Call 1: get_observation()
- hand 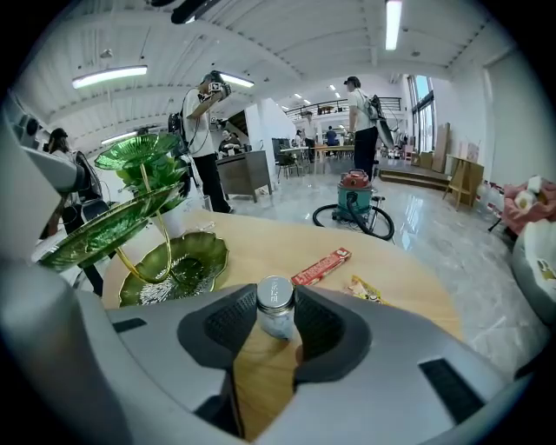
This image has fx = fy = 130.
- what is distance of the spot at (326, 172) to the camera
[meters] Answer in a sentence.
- The distance from the camera to the spot at (326, 172) is 3.473m.
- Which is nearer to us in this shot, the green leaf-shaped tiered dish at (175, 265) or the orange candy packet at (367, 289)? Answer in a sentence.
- Depth-wise, of the green leaf-shaped tiered dish at (175, 265) and the orange candy packet at (367, 289), the nearer is the orange candy packet.
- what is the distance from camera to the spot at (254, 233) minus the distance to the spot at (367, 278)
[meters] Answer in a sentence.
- The spot at (254, 233) is more remote from the camera than the spot at (367, 278) by 0.172m.
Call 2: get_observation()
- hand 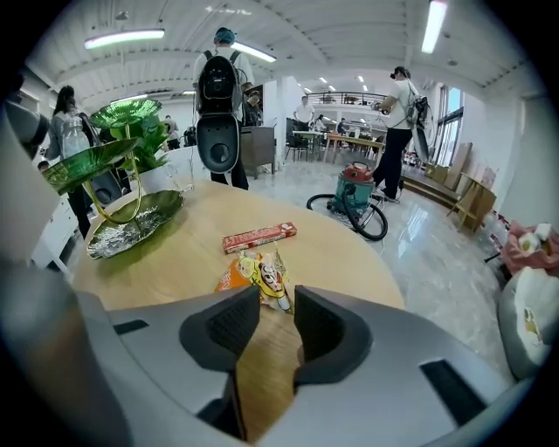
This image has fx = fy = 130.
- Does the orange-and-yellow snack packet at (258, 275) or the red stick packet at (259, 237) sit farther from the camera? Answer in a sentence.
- Between the red stick packet at (259, 237) and the orange-and-yellow snack packet at (258, 275), the one that lies farther from the camera is the red stick packet.
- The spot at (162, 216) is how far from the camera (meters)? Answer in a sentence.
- In this image, the depth of the spot at (162, 216) is roughly 0.240m.
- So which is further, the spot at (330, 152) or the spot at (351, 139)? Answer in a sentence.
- Of the spot at (330, 152) and the spot at (351, 139), the more remote from the camera is the spot at (330, 152).
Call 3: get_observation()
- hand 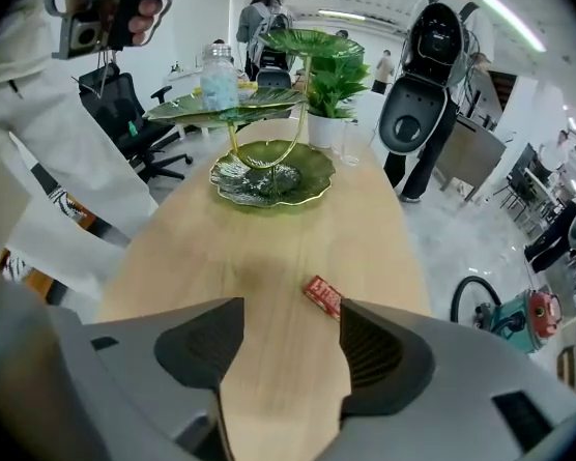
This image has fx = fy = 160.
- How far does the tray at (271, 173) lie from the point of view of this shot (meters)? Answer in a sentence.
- From the viewpoint of this photo, the tray at (271, 173) is 0.323m away.
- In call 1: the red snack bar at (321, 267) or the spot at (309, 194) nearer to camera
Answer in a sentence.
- Between the red snack bar at (321, 267) and the spot at (309, 194), the lens is nearest to the red snack bar at (321, 267).
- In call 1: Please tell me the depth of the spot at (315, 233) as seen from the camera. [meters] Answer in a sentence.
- The distance between the lens and the spot at (315, 233) is 0.307m.
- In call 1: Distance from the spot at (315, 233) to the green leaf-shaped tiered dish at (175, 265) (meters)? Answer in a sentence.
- The estimated distance from the spot at (315, 233) to the green leaf-shaped tiered dish at (175, 265) is 0.335m.
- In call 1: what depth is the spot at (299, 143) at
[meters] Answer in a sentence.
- From where the picture was taken, the spot at (299, 143) is about 3.661m away.
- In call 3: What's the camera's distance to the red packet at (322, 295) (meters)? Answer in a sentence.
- The z-distance from the camera to the red packet at (322, 295) is 0.176m.
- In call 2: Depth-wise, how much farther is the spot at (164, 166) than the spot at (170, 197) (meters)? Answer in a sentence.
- Along the optical axis, the spot at (164, 166) is offset behind the spot at (170, 197) by 0.079m.
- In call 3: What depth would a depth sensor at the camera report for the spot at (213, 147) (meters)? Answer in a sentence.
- The estimated depth of the spot at (213, 147) from the camera is 1.453m.
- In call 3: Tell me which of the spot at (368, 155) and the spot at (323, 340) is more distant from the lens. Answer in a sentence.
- Comparing the spot at (323, 340) and the spot at (368, 155), the more distant object is the spot at (368, 155).
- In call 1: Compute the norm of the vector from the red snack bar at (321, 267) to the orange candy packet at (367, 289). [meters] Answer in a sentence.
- The 3D distance between the red snack bar at (321, 267) and the orange candy packet at (367, 289) comes to 0.079m.
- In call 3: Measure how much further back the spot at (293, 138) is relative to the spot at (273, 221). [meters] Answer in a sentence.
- The camera's distance to the spot at (293, 138) is greater than its distance to the spot at (273, 221) by 0.240m.
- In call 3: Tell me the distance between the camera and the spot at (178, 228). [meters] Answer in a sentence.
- Seen from the camera, the spot at (178, 228) lies at a depth of 0.241m.
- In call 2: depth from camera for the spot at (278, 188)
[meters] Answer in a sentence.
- The photo places the spot at (278, 188) at a depth of 1.666m.
